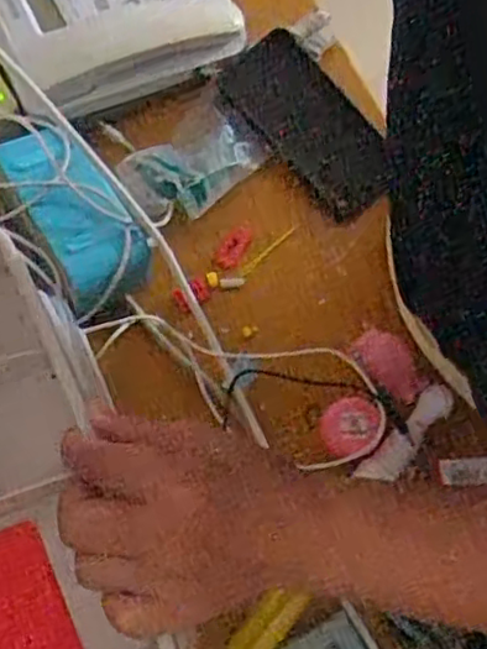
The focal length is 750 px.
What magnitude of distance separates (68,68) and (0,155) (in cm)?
9.1

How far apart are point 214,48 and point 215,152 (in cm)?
9.5

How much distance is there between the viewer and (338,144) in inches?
25.99

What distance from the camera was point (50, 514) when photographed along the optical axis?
35.7cm

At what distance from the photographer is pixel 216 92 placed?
2.185 feet

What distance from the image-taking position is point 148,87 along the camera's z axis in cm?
65.1

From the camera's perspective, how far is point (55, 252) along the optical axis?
54.7cm

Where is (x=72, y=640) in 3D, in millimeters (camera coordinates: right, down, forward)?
(-80, 149, 338)

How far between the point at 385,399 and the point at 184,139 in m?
0.276

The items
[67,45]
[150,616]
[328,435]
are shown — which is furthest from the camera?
[67,45]

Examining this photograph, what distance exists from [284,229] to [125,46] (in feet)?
0.653

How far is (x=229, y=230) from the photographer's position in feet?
2.077

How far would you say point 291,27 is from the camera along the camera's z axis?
701mm

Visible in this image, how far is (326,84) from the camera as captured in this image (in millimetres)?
677

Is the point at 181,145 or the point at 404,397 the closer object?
the point at 404,397

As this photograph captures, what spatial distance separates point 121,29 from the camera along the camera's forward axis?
2.109 feet

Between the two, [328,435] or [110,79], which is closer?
[328,435]

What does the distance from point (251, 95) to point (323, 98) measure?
0.203ft

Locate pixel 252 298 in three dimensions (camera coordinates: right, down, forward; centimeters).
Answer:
(0.7, -2.1, 62.5)

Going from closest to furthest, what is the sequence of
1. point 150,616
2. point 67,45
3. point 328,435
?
point 150,616 → point 328,435 → point 67,45

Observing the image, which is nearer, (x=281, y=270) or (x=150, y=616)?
(x=150, y=616)

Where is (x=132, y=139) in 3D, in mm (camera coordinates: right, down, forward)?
(-96, -159, 654)

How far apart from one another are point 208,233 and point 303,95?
0.153m
